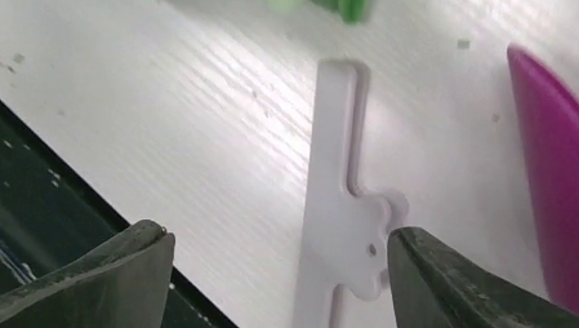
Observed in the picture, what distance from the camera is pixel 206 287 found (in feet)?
0.914

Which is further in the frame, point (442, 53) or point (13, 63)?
point (13, 63)

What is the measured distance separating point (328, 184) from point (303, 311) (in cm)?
6.3

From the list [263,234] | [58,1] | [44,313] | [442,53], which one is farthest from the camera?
[58,1]

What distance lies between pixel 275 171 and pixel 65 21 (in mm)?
137

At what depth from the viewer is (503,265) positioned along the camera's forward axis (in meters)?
0.231

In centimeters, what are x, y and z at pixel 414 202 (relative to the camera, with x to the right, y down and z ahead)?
(5.4, 1.6, 24.0)

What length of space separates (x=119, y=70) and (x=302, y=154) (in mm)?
104

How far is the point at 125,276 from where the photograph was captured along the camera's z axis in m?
0.110

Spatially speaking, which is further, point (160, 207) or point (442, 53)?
point (160, 207)

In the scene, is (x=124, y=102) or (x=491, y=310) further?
(x=124, y=102)

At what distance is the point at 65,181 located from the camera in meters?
0.300

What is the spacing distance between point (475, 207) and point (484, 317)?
0.155 m

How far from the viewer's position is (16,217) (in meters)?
0.312

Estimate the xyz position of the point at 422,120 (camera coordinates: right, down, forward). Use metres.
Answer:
(0.056, -0.018, 0.235)

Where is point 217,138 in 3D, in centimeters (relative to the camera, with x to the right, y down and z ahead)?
(-3.5, -1.2, 26.7)

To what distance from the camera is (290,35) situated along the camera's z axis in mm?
249

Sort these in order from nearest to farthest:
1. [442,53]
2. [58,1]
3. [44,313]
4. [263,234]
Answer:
1. [44,313]
2. [442,53]
3. [263,234]
4. [58,1]

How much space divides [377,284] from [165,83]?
0.139 meters

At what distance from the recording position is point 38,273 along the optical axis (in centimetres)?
31.1

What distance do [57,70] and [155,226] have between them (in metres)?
0.188

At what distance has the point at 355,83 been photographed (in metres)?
0.242

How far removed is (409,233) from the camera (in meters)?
0.135
